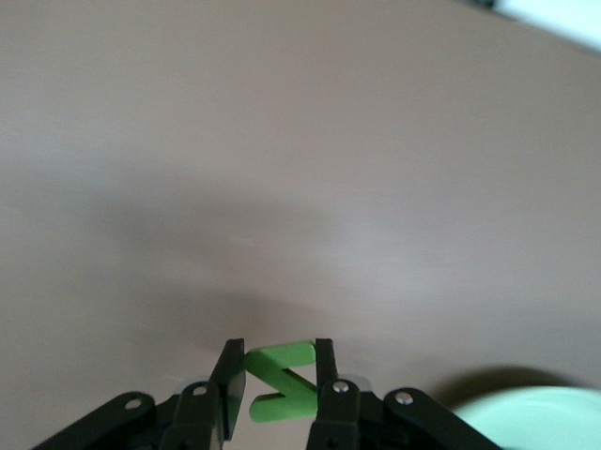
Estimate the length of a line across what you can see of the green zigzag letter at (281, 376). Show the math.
Physical size ≈ 3.1 cm
Edge pixels: (278, 345), (287, 419)
Size in the image = √((287 − 278)² + (419 − 345)²) = 75 px
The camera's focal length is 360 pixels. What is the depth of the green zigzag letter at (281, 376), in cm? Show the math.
Depth = focal length × physical size ÷ size in the image = 360 × 3.1 ÷ 75 = 14.9 cm
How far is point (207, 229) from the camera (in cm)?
22.1
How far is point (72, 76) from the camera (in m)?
0.222
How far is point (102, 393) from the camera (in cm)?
21.5
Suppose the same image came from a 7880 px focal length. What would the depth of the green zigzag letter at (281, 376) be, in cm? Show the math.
Depth = focal length × physical size ÷ size in the image = 7880 × 3.1 ÷ 75 = 325.7 cm
